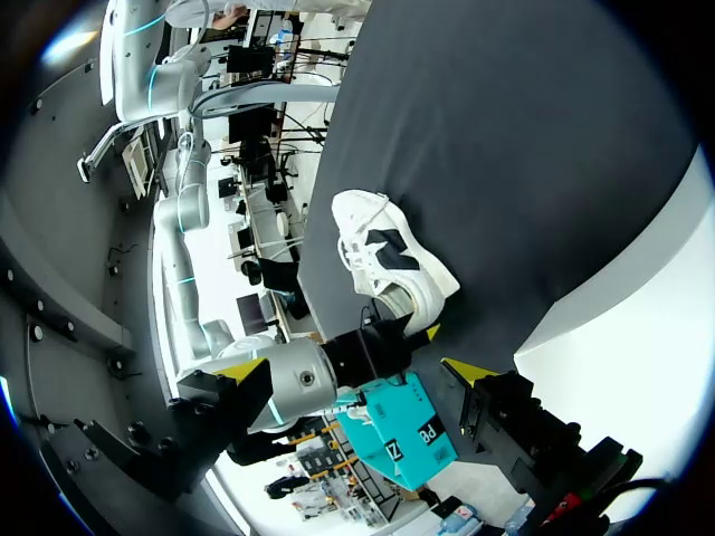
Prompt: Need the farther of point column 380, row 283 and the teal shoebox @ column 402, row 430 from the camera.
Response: The teal shoebox @ column 402, row 430

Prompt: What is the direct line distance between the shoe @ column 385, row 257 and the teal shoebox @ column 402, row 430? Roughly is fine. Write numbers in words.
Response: Forty centimetres

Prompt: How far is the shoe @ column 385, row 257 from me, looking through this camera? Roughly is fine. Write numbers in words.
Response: Thirty-six centimetres

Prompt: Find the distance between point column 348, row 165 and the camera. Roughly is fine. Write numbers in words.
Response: Fifty-seven centimetres

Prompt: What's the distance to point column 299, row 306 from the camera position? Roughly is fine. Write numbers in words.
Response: Three hundred eleven centimetres

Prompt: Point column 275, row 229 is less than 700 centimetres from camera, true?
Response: Yes

